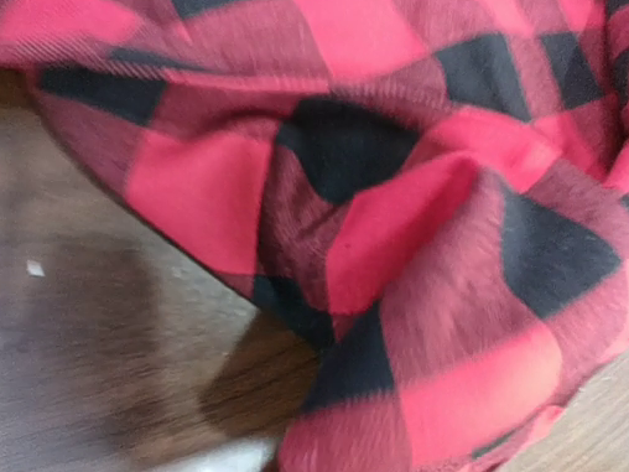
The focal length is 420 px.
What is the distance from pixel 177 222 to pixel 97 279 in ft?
0.10

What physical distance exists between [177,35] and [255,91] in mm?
37

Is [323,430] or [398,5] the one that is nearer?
[323,430]

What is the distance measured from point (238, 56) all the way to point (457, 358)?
10.9 centimetres

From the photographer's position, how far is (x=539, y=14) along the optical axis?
0.17m

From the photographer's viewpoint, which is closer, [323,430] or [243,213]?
[323,430]

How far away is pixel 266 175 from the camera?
0.382 ft

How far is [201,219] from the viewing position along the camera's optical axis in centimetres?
11.2

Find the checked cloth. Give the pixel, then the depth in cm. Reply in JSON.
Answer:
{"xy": [407, 234], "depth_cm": 9.7}

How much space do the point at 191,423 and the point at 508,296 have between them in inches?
3.89

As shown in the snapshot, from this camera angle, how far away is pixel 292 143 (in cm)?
11.8

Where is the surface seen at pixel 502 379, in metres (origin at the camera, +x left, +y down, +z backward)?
(-0.036, 0.028, -0.072)

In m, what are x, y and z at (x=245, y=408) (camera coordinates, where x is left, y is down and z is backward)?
(0.022, 0.054, -0.123)

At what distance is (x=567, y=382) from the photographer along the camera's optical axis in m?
0.08

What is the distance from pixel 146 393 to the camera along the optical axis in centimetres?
11.4

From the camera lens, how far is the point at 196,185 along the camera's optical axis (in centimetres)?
11.0

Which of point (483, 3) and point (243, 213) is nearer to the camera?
point (243, 213)

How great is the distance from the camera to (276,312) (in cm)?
12.5
